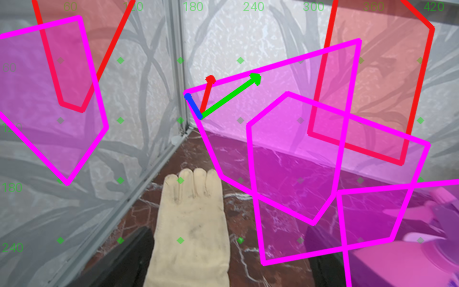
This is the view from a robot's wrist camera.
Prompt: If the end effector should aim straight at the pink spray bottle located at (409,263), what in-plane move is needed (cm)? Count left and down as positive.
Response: [-22.0, +12.3]

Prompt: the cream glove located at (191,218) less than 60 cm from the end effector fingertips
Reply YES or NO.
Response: YES

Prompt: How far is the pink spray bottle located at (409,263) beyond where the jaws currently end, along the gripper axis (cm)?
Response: 4.9

